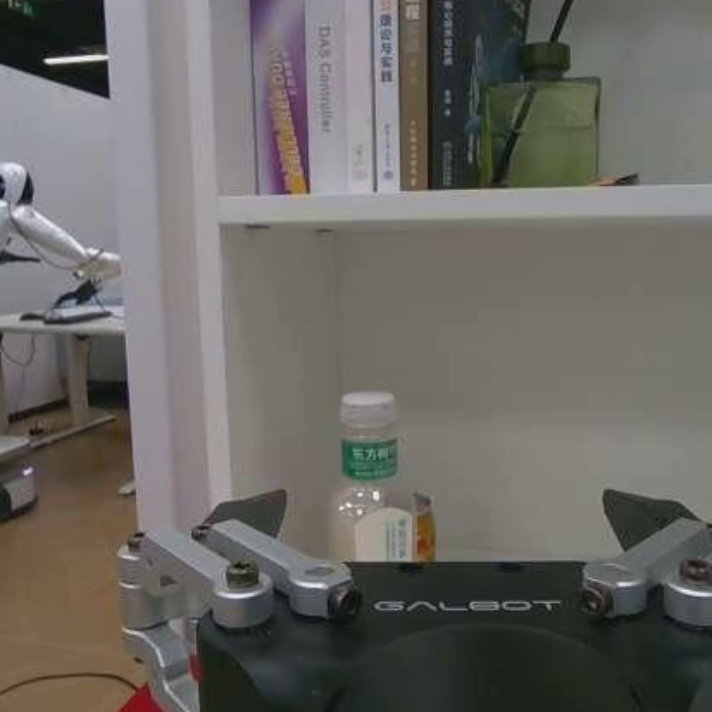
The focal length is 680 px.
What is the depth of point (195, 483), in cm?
79.4
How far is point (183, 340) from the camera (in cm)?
77.2
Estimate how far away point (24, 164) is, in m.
4.263
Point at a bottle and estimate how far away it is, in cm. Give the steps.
Pixel: (552, 112)
Endpoints: (486, 113), (598, 116)
Size in pixels = sqrt((598 - 486)**2 + (116 - 113)**2) = 112 px
True size ~ 8.4 cm
Distance from the camera = focal length * true size / size in pixels = 680 * 8.4 / 112 = 51.0 cm
